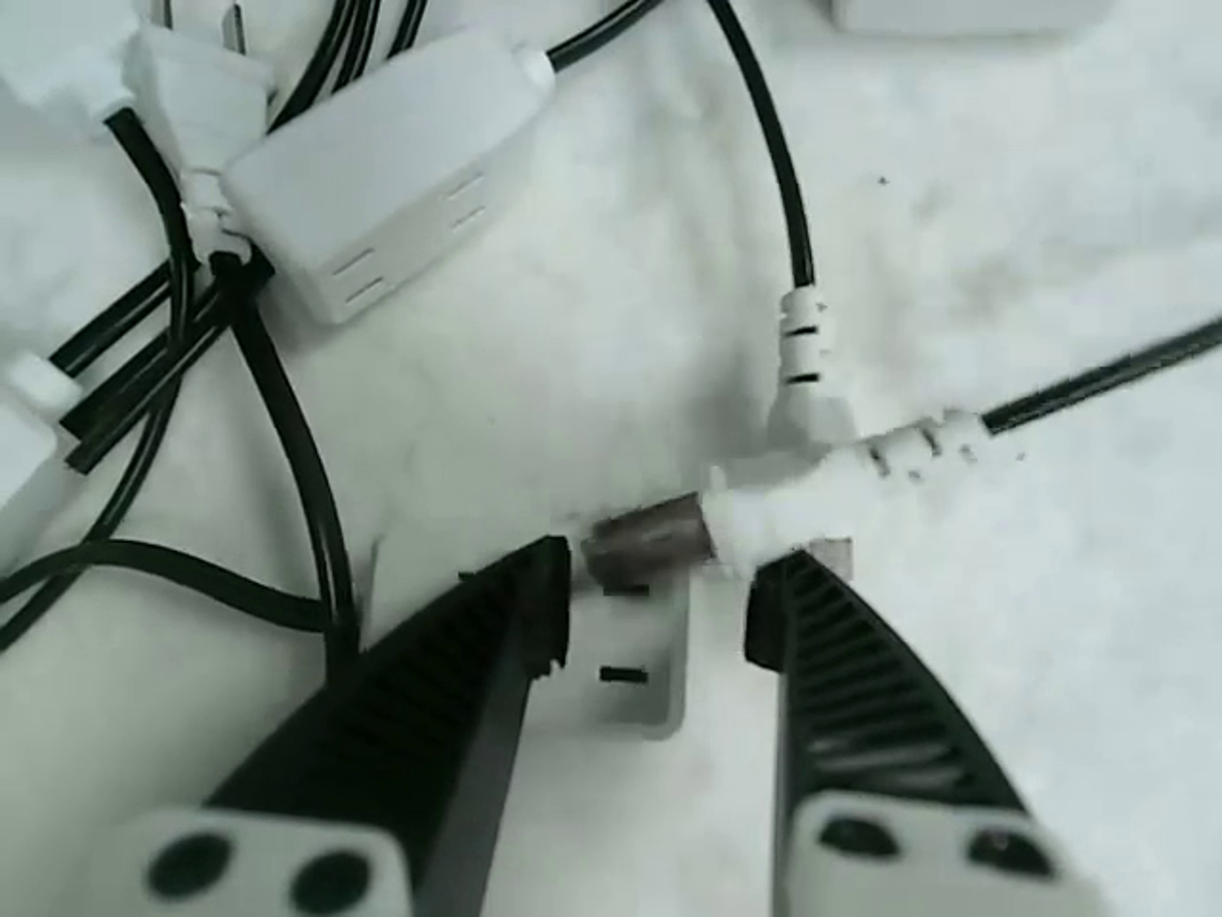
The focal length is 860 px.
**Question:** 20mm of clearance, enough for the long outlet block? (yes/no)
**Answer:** No

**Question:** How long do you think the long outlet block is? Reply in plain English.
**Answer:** It comes to about 55mm.

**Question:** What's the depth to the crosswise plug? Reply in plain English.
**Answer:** 127mm.

